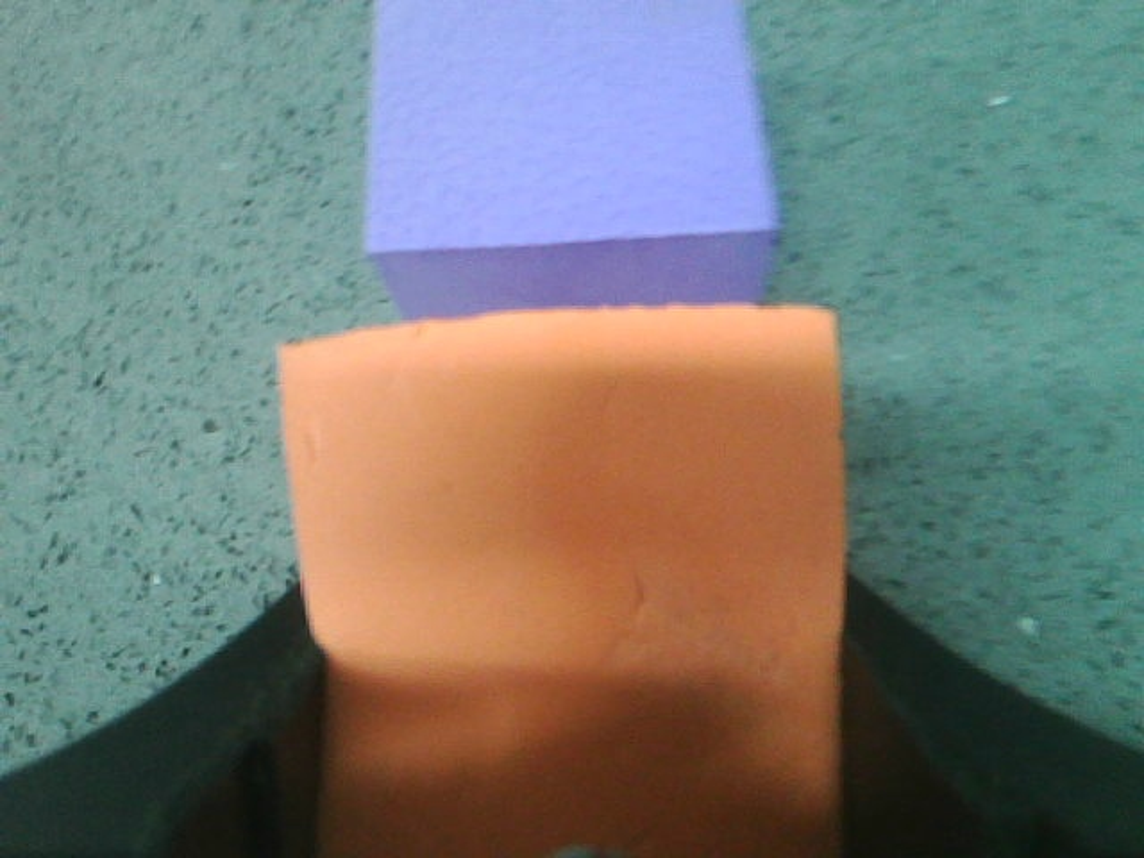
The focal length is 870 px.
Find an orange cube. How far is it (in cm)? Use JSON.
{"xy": [569, 538], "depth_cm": 8.4}
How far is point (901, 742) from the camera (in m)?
0.08
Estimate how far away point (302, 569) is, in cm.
8.6
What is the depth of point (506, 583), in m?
0.08
